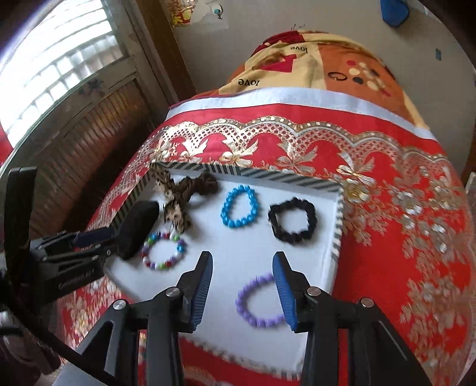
Estimate the black scrunchie's real width, not how big it looks in the image. [centimetres] -> My estimate is 5.7 centimeters.
